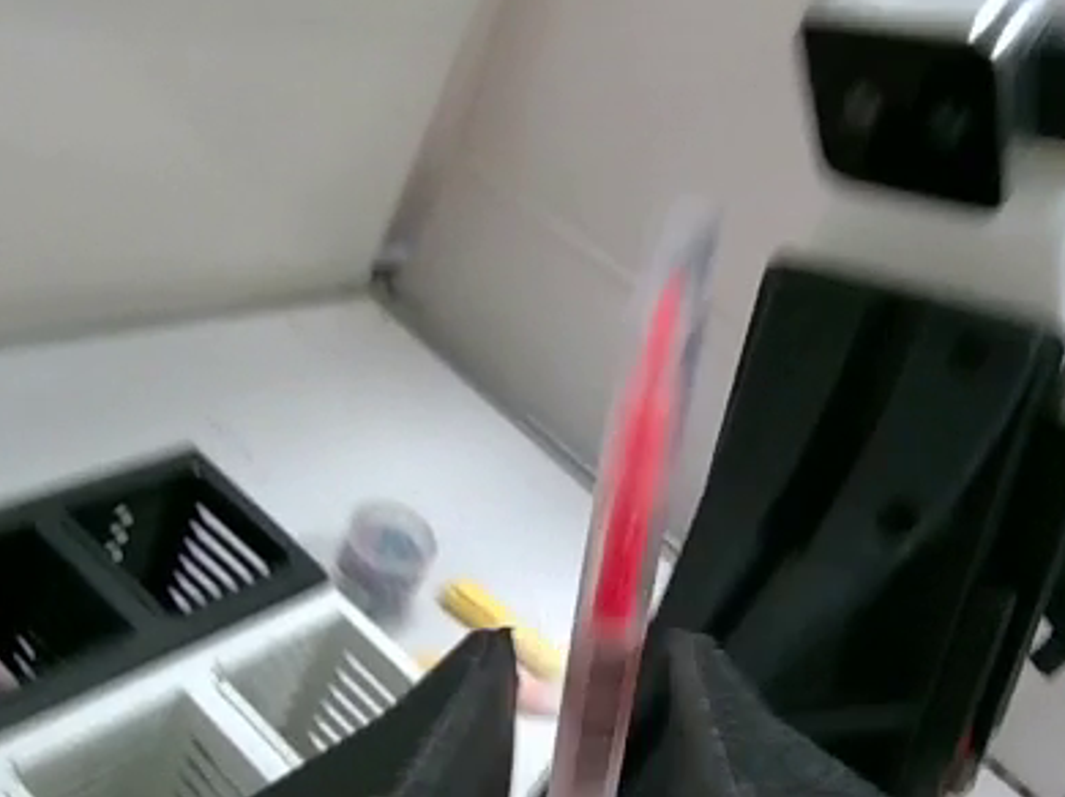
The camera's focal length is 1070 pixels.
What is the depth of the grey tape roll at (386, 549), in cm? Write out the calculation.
Real size ≈ 5.9 cm
Opposite edges: (339, 543), (424, 579)
Size in the image = √((424 - 339)² + (579 - 543)²) = 92 px
Depth = focal length × real size / size in the image = 1070 × 5.9 / 92 = 68.6 cm
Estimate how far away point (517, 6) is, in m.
0.93
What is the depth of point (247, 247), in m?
0.88
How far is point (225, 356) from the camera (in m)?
0.84
